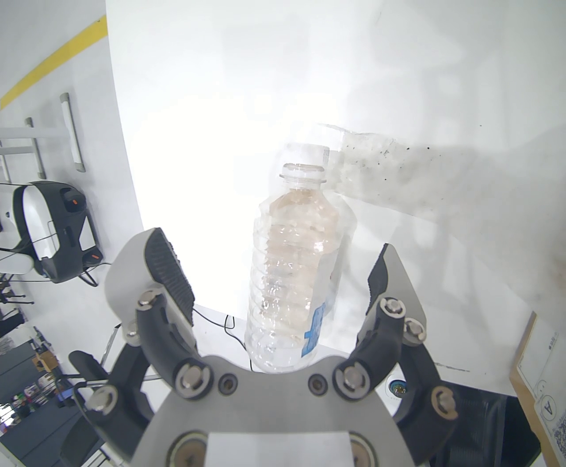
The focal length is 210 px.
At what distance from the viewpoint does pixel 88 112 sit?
1149 mm

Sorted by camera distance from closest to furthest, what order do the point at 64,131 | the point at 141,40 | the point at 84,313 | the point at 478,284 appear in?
1. the point at 478,284
2. the point at 141,40
3. the point at 64,131
4. the point at 84,313

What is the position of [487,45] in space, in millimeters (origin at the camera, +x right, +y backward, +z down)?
(122, -104, -110)

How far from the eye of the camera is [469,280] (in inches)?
5.82

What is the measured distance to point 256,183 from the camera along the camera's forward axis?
194 mm

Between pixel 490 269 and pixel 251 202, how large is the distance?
0.635 ft

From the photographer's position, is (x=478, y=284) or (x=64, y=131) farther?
(x=64, y=131)

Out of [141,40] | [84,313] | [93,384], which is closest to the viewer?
[141,40]

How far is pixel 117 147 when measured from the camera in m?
1.141

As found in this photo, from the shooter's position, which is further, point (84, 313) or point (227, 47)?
point (84, 313)

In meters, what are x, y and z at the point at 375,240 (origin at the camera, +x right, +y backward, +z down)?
(0.079, -0.167, 0.003)

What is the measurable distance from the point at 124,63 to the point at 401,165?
29.1cm

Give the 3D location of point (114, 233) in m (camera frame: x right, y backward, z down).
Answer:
(-1.100, -1.402, -0.017)

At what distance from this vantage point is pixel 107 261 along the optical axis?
1.543m

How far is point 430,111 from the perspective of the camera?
12.7cm

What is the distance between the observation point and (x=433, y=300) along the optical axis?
0.535 ft

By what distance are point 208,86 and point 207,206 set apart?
11.1 cm

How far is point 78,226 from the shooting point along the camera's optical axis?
137.3cm

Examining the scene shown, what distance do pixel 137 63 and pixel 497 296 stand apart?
1.253 feet

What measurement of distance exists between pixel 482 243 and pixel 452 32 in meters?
0.133

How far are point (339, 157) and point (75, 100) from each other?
1780 mm

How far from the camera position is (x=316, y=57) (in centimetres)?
14.3

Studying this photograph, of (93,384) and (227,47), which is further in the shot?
(93,384)
